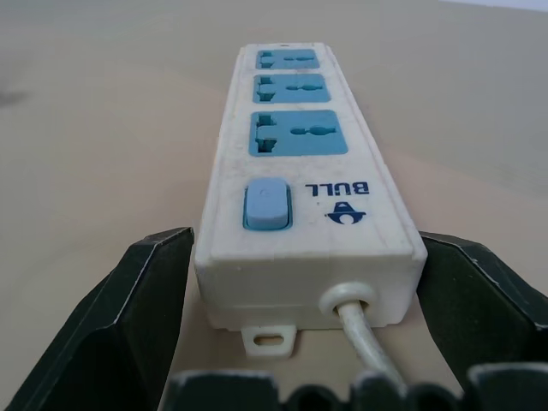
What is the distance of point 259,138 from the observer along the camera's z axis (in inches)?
4.57

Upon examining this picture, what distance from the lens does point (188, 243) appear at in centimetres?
10.0

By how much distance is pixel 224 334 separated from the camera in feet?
0.353

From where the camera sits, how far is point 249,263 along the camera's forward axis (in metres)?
0.078

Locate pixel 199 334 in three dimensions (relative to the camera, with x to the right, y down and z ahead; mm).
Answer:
(-22, 41, 107)

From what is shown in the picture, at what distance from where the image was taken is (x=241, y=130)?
0.122 m

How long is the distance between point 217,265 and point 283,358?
0.040m

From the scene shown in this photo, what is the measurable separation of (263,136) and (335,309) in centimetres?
6.1

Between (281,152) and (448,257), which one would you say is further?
(281,152)

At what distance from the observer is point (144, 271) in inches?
2.70

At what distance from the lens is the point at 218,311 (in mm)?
90

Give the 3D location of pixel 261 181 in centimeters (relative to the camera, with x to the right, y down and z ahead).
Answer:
(-0.2, -0.7, 9.3)

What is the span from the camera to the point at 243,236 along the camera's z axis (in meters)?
0.082

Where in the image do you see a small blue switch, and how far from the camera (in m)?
(263, 205), 0.085 m

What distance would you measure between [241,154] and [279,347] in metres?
0.060

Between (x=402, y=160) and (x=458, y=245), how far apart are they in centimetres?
10.2

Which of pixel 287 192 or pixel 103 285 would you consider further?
pixel 287 192
